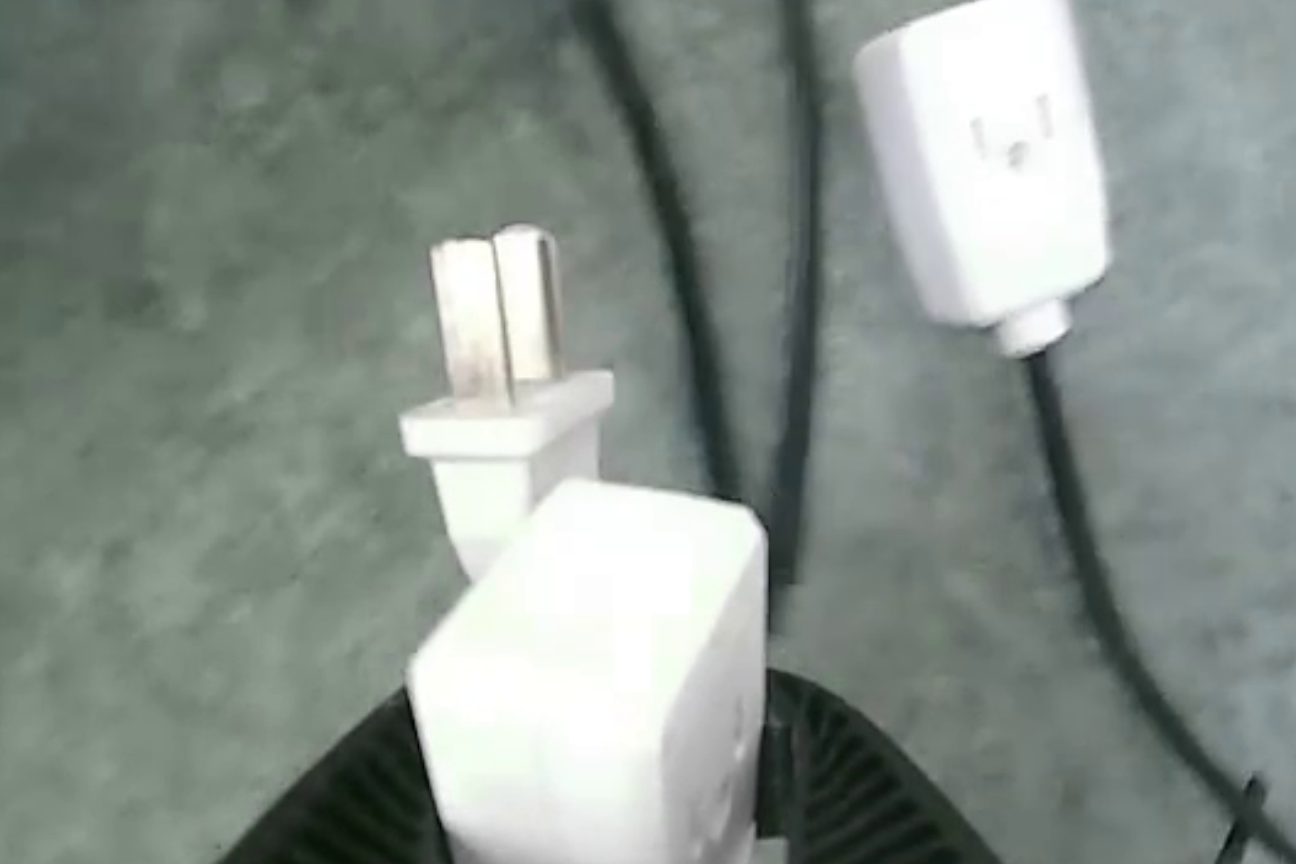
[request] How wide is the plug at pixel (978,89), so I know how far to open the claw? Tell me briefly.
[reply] Best guess: 3.5 cm.
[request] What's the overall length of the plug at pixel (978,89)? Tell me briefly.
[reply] My estimate is 5.5 cm.
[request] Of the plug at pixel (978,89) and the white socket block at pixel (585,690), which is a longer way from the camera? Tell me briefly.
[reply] The plug, I'd say.
